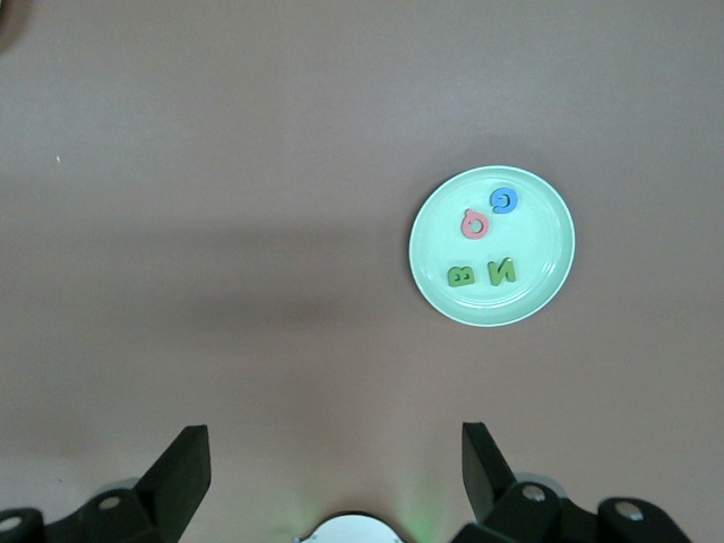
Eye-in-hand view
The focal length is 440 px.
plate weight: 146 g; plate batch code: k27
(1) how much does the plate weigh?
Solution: the plate weighs 146 g.
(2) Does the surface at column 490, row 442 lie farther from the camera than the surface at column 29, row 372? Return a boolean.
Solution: False
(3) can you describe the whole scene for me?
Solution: a round mint-green plate sits on a plain greyish surface, with four small colourful letter or number shapes on it: one blue, one pink and two green. two black gripper fingers reach in from the bottom corners, with a white rounded shape between them. the rest of the surface is mostly empty, with some soft shadows and reflections.
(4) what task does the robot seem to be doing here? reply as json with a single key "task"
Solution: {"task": "picking up or placing small letter and number shapes on a plate"}
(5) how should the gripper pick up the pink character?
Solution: pinch it gently by its outer edges
